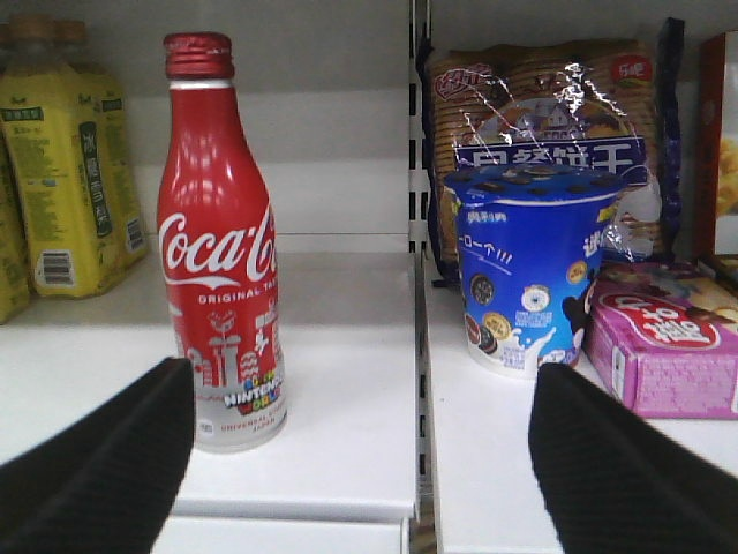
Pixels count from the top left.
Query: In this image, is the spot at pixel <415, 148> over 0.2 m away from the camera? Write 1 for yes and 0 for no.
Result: 1
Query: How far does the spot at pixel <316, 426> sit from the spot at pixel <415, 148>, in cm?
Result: 32.0 cm
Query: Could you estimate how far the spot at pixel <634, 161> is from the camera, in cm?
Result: That's 42.7 cm.
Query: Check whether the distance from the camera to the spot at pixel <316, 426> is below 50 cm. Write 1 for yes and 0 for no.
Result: 1
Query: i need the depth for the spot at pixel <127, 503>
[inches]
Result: I'd say 3.4 in.
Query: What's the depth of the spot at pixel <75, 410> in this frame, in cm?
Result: It's 31.4 cm away.
